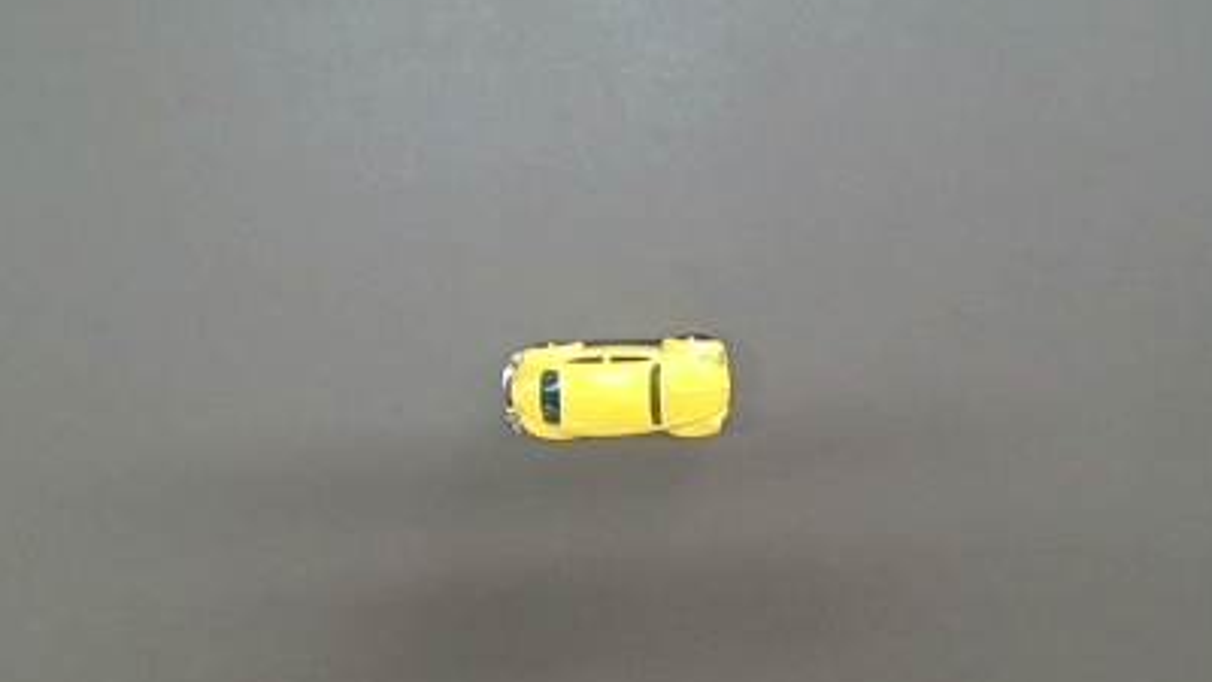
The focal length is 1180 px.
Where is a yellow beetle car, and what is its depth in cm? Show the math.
Location: (568, 386)
Edges: (504, 386), (731, 386)
Span in the image = 731 - 504 = 227 px
True span ≈ 10.9 cm
Depth = focal length * true span / span in the image = 1180 * 10.9 / 227 = 56.7 cm
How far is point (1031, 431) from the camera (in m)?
0.589
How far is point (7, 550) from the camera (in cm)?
60.1
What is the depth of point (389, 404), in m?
0.590
